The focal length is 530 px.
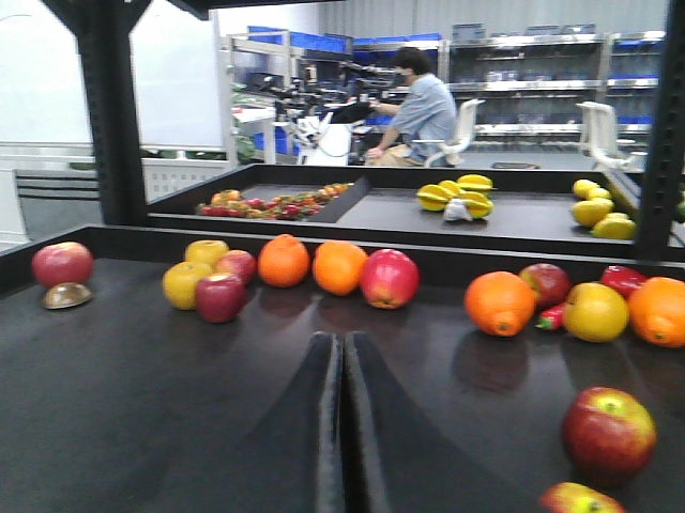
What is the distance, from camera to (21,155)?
7.045 feet

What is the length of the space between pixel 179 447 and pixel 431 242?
635 millimetres

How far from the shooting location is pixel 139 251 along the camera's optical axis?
1.11m

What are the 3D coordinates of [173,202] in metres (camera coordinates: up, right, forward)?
(0.107, -0.446, 1.417)

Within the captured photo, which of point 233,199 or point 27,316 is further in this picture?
point 233,199

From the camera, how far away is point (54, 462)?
1.728 ft

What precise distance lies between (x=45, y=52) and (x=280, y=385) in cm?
180.9

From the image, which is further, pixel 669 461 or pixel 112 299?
pixel 112 299

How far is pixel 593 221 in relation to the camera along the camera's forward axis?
124.8 cm

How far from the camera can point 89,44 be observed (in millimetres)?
1047

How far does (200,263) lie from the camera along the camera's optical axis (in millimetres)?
897

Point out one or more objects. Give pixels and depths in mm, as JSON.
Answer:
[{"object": "matte worktop", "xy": [130, 397], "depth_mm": 634}]

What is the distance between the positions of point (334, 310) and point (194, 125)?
1.14 metres

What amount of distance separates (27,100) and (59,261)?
1.39 metres

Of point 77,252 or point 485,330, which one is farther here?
point 77,252

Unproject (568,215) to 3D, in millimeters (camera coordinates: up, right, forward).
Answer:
(71, 592, 1378)

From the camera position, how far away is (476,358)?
2.312 ft

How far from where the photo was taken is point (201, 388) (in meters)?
0.65
